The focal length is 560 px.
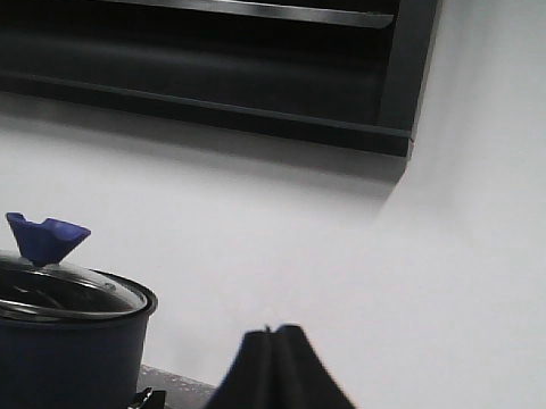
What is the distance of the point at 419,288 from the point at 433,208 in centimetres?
8.7

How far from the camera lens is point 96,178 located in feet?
2.403

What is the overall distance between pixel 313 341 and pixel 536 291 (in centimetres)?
24.1

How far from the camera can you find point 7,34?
0.736m

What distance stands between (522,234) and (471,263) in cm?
5.7

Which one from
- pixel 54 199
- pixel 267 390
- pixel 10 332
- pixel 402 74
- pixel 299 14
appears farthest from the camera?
pixel 54 199

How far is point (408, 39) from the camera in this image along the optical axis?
1.743 feet

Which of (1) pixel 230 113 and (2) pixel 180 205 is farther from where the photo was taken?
(2) pixel 180 205

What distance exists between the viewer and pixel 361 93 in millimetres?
579

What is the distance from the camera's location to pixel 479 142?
0.578 m

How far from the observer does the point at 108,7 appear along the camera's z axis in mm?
677

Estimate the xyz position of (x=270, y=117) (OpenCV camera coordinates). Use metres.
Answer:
(-0.003, -0.090, 0.579)

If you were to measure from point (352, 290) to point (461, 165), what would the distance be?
0.179 metres

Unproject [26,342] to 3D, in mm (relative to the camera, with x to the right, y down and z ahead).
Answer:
(-156, 88, 355)

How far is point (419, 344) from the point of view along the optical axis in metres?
0.597

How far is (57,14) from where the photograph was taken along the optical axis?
2.334 feet

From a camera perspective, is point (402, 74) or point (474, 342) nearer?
point (402, 74)

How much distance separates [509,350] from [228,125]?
0.374 metres

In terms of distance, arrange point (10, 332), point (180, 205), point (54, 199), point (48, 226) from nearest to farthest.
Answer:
point (10, 332) → point (48, 226) → point (180, 205) → point (54, 199)

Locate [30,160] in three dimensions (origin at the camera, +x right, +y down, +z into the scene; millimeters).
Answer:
(-330, -59, 767)

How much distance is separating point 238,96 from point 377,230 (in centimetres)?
21.5

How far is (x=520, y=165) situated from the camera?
0.565 metres

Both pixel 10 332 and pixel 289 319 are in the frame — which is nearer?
pixel 10 332
